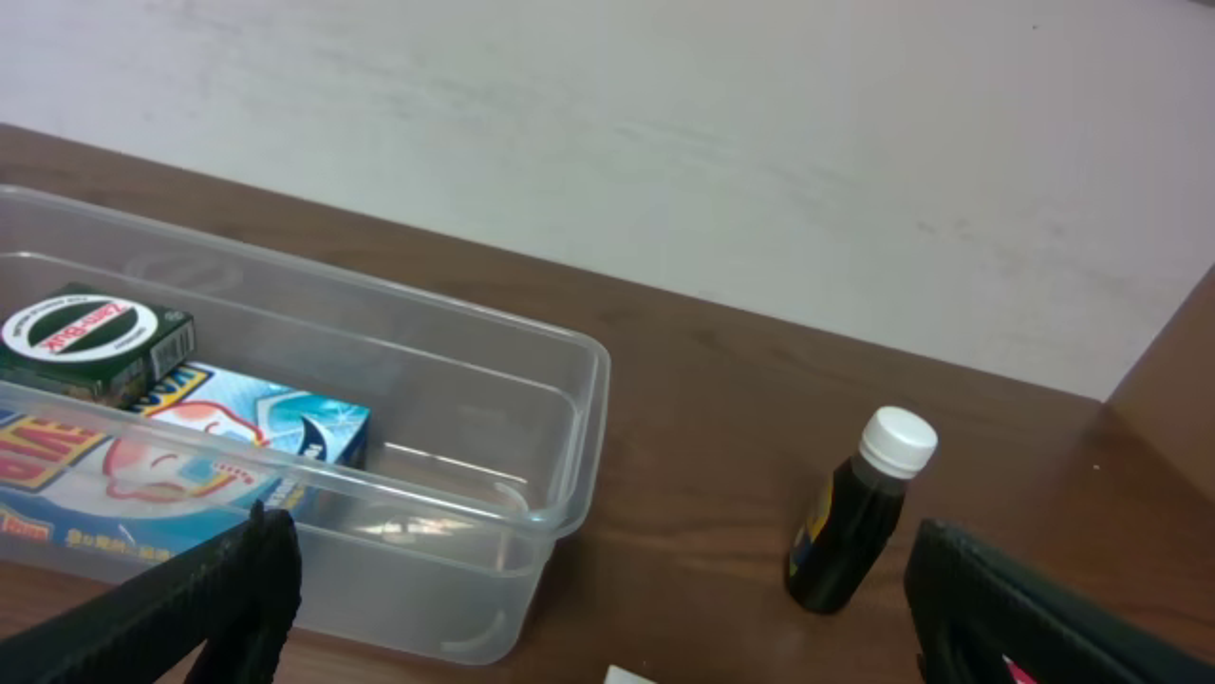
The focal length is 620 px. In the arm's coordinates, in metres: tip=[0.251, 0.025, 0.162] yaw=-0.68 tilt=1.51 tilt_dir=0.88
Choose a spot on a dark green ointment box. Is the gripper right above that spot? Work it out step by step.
Dark green ointment box: at (95, 344)
Going straight down, the gripper lands: below the image
Error right in the image ≈ -0.213 m
Error up in the image ≈ 0.170 m
Image right, in the arm's axes = (cos(yaw), sin(yaw)) = (cos(-0.68), sin(-0.68)) = (0.778, -0.629)
Image up, in the arm's axes = (-sin(yaw), cos(yaw)) = (0.629, 0.778)
Move = error right * image right + error up * image up = -0.213 * (0.778, -0.629) + 0.170 * (0.629, 0.778) = (-0.059, 0.266) m
Goal = tip + move = (0.251, 0.025) + (-0.059, 0.266) = (0.192, 0.291) m
Distance to move = sqrt((-0.059)^2 + 0.266^2) = 0.272 m
Lined up (within 0.02 m)? 0.272 >= 0.02, so no
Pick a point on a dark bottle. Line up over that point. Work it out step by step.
Dark bottle: at (845, 531)
Going straight down, the gripper lands: below the image
Error right in the image ≈ 0.142 m
Error up in the image ≈ 0.152 m
Image right, in the arm's axes = (cos(yaw), sin(yaw)) = (cos(-0.68), sin(-0.68)) = (0.778, -0.629)
Image up, in the arm's axes = (-sin(yaw), cos(yaw)) = (0.629, 0.778)
Move = error right * image right + error up * image up = 0.142 * (0.778, -0.629) + 0.152 * (0.629, 0.778) = (0.206, 0.029) m
Goal = tip + move = (0.251, 0.025) + (0.206, 0.029) = (0.457, 0.054) m
Distance to move = sqrt(0.206^2 + 0.029^2) = 0.208 m
Already lined up (within 0.02 m)? 0.208 >= 0.02, so no
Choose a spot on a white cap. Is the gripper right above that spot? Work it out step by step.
White cap: at (897, 437)
Going straight down, the gripper lands: below the image
Error right in the image ≈ 0.148 m
Error up in the image ≈ 0.158 m
Image right, in the arm's axes = (cos(yaw), sin(yaw)) = (cos(-0.68), sin(-0.68)) = (0.778, -0.629)
Image up, in the arm's axes = (-sin(yaw), cos(yaw)) = (0.629, 0.778)
Move = error right * image right + error up * image up = 0.148 * (0.778, -0.629) + 0.158 * (0.629, 0.778) = (0.215, 0.030) m
Goal = tip + move = (0.251, 0.025) + (0.215, 0.030) = (0.466, 0.055) m
Distance to move = sqrt(0.215^2 + 0.030^2) = 0.217 m
Lined up (within 0.02 m)? 0.217 >= 0.02, so no
